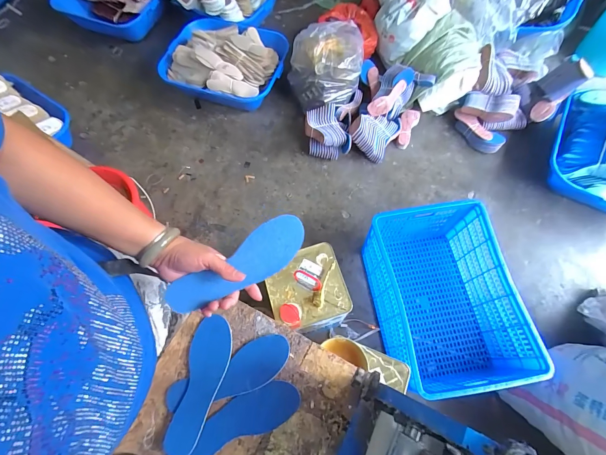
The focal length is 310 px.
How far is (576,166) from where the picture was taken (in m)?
1.369

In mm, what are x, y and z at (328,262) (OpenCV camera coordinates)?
(81, 112, 1006)

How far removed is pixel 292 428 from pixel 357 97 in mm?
1591

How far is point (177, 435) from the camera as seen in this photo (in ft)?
1.731

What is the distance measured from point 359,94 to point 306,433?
1.652 m

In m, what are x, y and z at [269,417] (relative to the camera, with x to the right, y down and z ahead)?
(-0.057, 0.325, 0.535)

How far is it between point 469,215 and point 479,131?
0.669 m

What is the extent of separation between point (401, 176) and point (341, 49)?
685 mm

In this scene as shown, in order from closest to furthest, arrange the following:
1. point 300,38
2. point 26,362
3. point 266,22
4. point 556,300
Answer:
point 26,362, point 556,300, point 300,38, point 266,22

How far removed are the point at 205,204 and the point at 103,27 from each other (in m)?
1.533

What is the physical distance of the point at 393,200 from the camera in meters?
1.536

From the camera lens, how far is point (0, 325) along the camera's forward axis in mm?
183

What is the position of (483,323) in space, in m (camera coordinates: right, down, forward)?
(0.700, 0.373, 1.211)

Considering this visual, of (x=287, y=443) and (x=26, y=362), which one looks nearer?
(x=26, y=362)

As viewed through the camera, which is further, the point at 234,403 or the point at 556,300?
the point at 556,300

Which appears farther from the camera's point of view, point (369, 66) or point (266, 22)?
point (266, 22)

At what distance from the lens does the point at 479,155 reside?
62.77 inches

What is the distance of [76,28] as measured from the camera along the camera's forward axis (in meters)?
2.078

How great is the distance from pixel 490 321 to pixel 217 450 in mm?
1067

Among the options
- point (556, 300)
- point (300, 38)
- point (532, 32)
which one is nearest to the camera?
point (556, 300)

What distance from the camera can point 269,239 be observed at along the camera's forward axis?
475 mm

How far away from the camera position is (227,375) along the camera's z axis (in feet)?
1.836

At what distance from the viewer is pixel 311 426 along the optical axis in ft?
1.746
